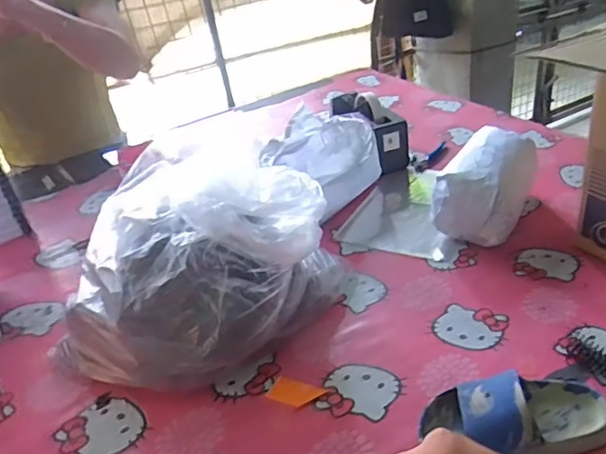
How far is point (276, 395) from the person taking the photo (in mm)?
600

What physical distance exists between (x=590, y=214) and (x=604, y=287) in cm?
10.5

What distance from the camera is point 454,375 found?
57.8 cm

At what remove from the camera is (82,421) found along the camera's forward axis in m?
0.614

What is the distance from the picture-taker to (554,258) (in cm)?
72.4

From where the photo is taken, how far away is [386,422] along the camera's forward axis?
0.549 m

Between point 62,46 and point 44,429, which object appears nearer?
point 44,429

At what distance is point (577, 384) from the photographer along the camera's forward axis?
51.8 cm

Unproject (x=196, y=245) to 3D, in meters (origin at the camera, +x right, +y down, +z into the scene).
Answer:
(-0.101, 0.018, 0.571)

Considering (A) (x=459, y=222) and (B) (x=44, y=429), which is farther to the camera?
(A) (x=459, y=222)

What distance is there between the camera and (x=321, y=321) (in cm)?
68.4

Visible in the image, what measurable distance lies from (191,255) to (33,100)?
35.89 inches

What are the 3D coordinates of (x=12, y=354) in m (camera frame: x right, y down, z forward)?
(-0.335, 0.150, 0.718)

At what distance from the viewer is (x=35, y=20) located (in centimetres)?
101.1

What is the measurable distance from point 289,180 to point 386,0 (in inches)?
72.10

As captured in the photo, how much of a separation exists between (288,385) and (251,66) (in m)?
1.596

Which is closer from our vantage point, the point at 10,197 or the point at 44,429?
the point at 44,429

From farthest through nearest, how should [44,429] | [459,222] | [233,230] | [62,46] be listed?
1. [62,46]
2. [459,222]
3. [44,429]
4. [233,230]

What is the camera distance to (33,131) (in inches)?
52.51

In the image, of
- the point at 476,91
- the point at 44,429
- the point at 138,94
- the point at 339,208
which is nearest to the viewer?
the point at 44,429

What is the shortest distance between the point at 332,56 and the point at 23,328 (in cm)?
173.5

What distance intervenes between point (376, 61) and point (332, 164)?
162.6 centimetres

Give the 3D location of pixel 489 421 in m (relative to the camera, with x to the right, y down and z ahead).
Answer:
(0.162, 0.170, 0.471)
